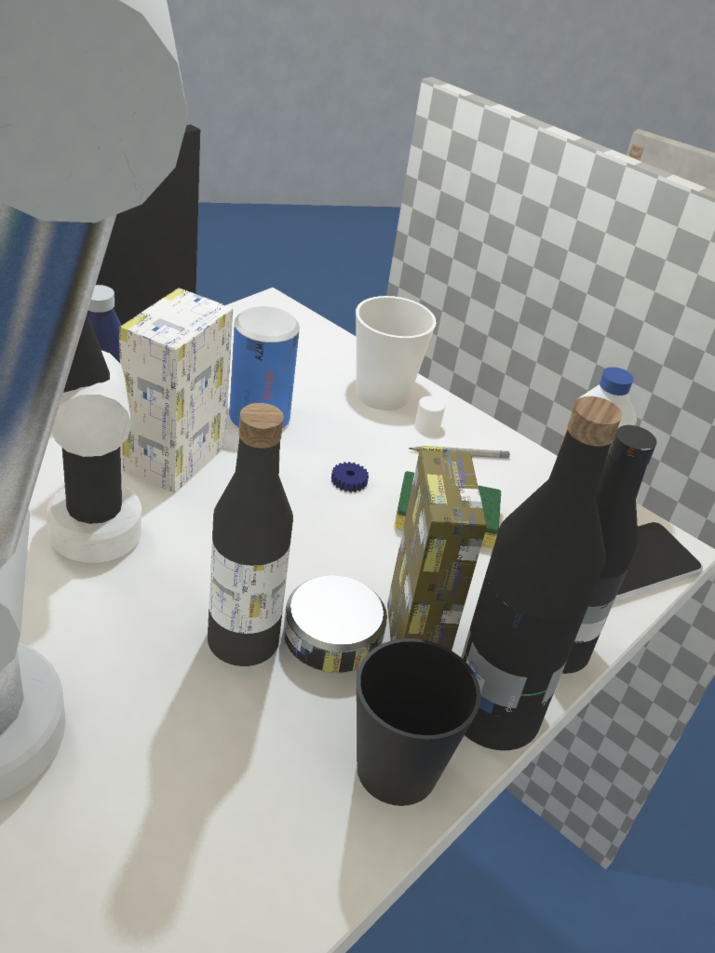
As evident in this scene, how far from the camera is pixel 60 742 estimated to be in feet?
2.369

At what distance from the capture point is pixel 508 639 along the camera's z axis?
2.295 ft

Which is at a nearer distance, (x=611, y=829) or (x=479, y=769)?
(x=479, y=769)

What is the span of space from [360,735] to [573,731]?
1.043 meters

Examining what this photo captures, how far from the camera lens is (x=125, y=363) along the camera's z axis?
35.11 inches

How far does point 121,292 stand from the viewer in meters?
1.331

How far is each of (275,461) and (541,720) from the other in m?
0.295

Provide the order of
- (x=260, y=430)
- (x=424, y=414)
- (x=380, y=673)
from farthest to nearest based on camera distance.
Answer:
(x=424, y=414) → (x=380, y=673) → (x=260, y=430)

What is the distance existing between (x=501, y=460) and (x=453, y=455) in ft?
1.018

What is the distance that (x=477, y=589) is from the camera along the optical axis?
0.908m

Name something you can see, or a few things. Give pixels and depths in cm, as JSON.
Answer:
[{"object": "can", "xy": [333, 623], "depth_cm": 80.6}, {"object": "box", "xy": [437, 549], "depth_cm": 72.1}]

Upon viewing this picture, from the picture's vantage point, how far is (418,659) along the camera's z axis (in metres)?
0.725

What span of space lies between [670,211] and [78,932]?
38.44 inches

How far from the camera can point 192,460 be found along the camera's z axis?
3.162 feet

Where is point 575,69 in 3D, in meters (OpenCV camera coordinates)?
(0.800, -1.493, 3.617)

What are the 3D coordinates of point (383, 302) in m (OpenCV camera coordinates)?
(0.029, -0.194, 1.104)

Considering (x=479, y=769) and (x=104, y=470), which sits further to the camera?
(x=104, y=470)

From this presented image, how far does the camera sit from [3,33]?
382 mm
